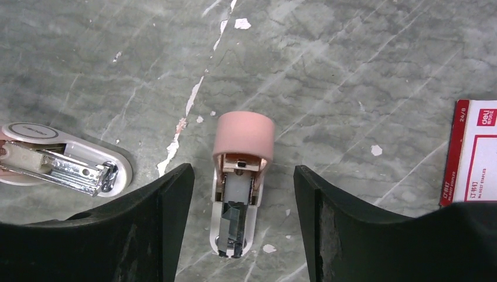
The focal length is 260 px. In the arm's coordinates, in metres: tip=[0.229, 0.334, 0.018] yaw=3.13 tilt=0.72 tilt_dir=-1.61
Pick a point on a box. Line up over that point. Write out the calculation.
Box: at (470, 180)
Where the gripper would land: (243, 171)
Gap right in the picture ≈ 0.137 m
Gap up in the picture ≈ -0.007 m
Picture right, in the arm's axes = (cos(yaw), sin(yaw)) = (cos(3.13), sin(3.13)) = (-1.000, 0.012)
Picture up, in the arm's axes = (-sin(yaw), cos(yaw)) = (-0.012, -1.000)
Move = gap right × picture right + gap up × picture up = 0.137 × (-1.000, 0.012) + (-0.007) × (-0.012, -1.000) = (-0.137, 0.009) m
Target = tip + move = (0.229, 0.334) + (-0.137, 0.009) = (0.092, 0.343) m
Length of the move = √((-0.137)² + 0.009²) = 0.137 m
Lined up already (within 0.02 m)? 0.137 ≥ 0.02, so no
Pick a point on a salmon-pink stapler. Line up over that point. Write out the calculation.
Salmon-pink stapler: at (47, 155)
Where the gripper would land: (243, 171)
Gap right in the picture ≈ -0.106 m
Gap up in the picture ≈ 0.013 m
Picture right, in the arm's axes = (cos(yaw), sin(yaw)) = (cos(3.13), sin(3.13)) = (-1.000, 0.012)
Picture up, in the arm's axes = (-sin(yaw), cos(yaw)) = (-0.012, -1.000)
Move = gap right × picture right + gap up × picture up = -0.106 × (-1.000, 0.012) + 0.013 × (-0.012, -1.000) = (0.106, -0.014) m
Target = tip + move = (0.229, 0.334) + (0.106, -0.014) = (0.335, 0.320) m
Length of the move = √(0.106² + (-0.014)²) = 0.107 m
Lined up already (within 0.02 m)? 0.107 ≥ 0.02, so no
